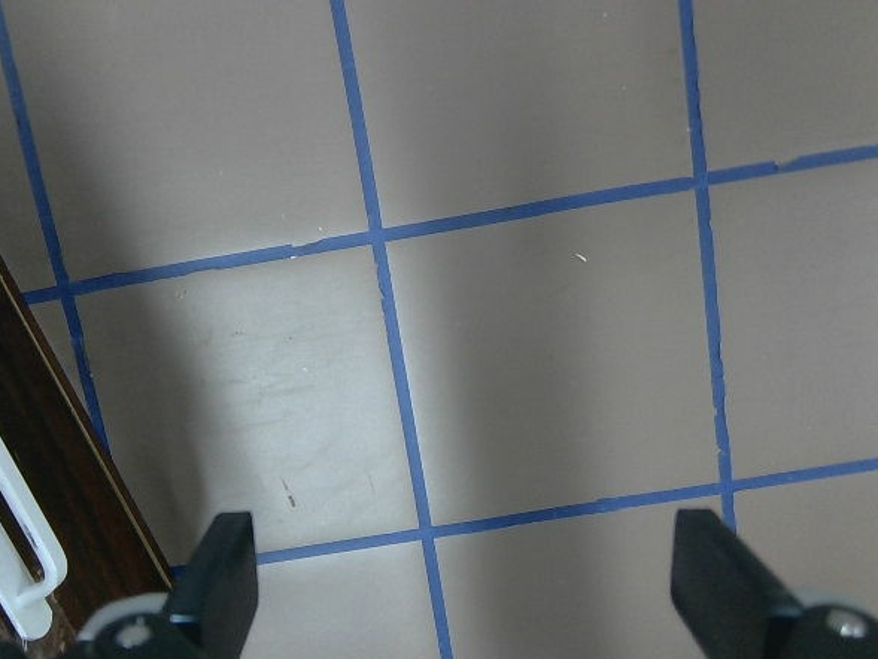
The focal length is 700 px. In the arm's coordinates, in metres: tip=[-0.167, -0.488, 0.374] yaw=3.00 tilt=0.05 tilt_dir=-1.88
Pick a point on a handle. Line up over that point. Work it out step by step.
Handle: at (21, 595)
Spot straight below the gripper: (435, 332)
Offset right in the picture: about -0.233 m
Offset up in the picture: about -0.124 m
Picture right, in the arm's axes = (cos(yaw), sin(yaw)) = (cos(3.00), sin(3.00)) = (-0.990, 0.141)
Picture up, in the arm's axes = (-sin(yaw), cos(yaw)) = (-0.141, -0.990)
Move = offset right * picture right + offset up * picture up = -0.233 * (-0.990, 0.141) + (-0.124) * (-0.141, -0.990) = (0.248, 0.090) m
New position = tip + move = (-0.167, -0.488) + (0.248, 0.090) = (0.081, -0.398) m
Distance to move = sqrt(0.248^2 + 0.090^2) = 0.264 m
Already lined up (within 0.02 m)? 0.264 >= 0.02, so no
